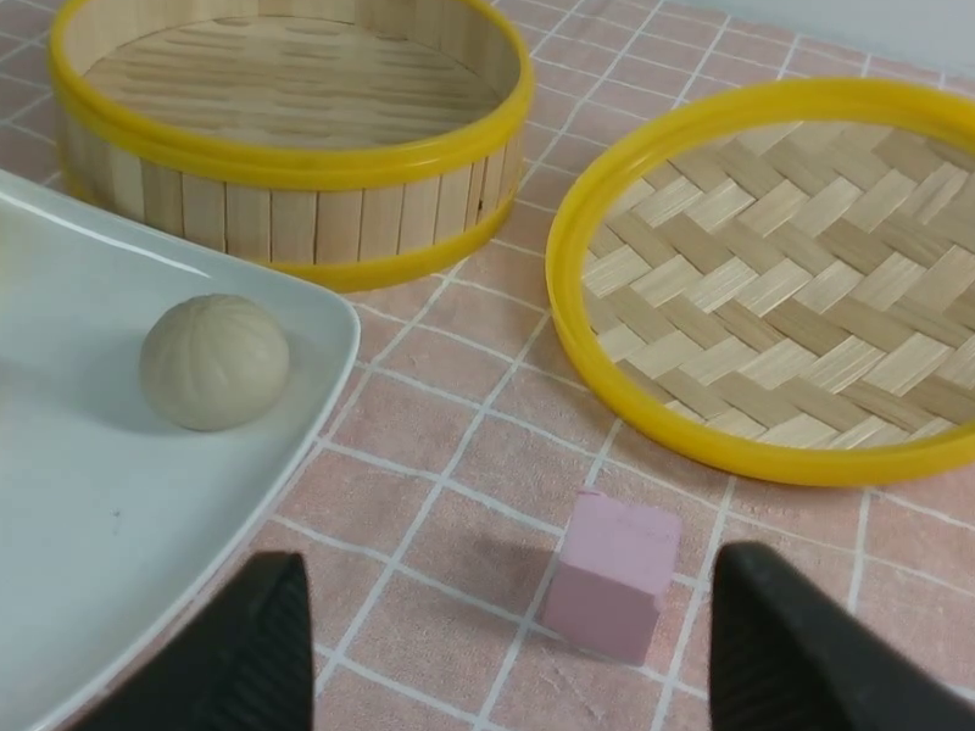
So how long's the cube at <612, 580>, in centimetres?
around 4.7 centimetres
